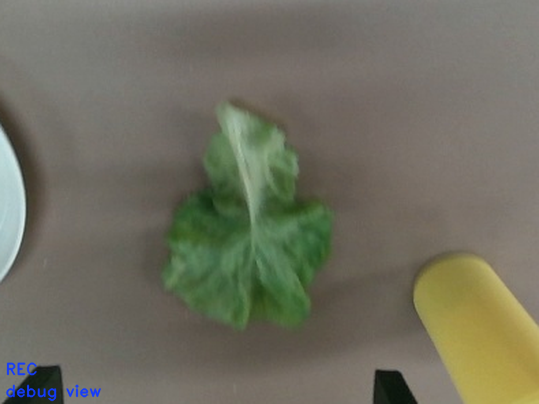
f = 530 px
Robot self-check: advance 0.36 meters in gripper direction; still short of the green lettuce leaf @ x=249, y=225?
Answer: No.
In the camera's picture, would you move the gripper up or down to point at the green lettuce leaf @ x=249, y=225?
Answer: Up.
